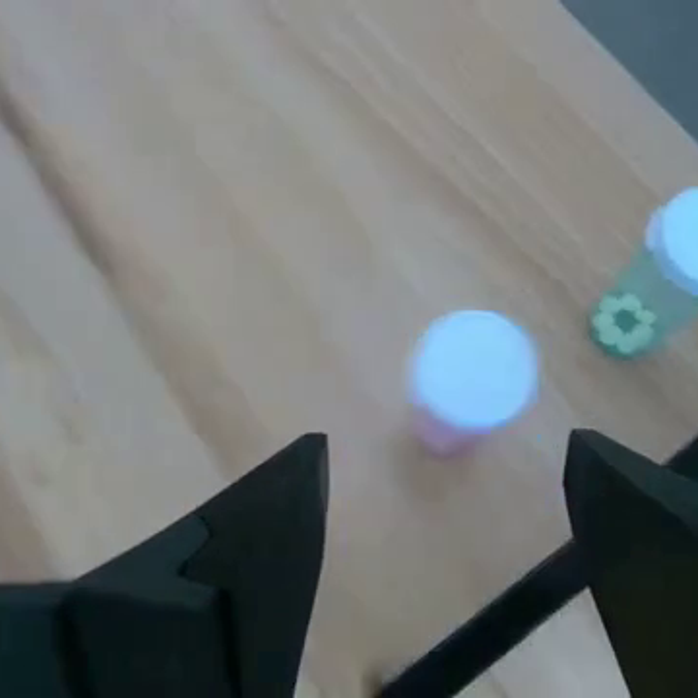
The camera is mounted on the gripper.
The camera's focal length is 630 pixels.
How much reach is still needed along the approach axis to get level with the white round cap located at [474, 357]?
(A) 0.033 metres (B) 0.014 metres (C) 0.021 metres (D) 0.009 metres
A
